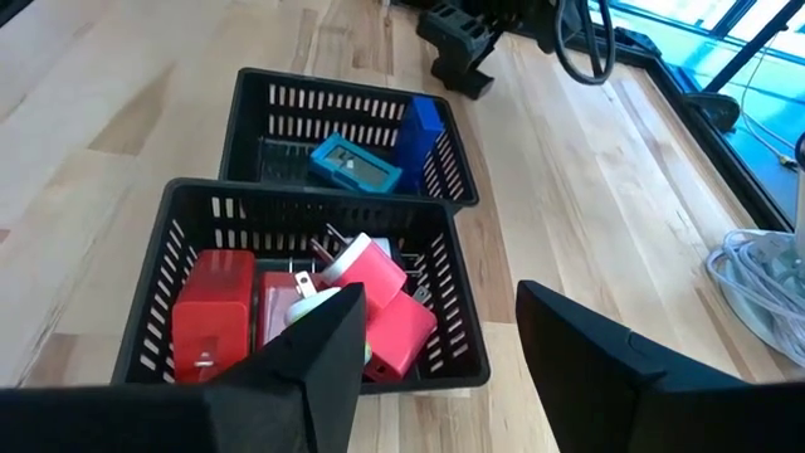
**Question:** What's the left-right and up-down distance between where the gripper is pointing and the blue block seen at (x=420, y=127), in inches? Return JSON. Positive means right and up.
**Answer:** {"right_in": -0.2, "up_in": 0.8}

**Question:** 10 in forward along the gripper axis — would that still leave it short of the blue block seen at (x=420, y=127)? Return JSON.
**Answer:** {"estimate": false}

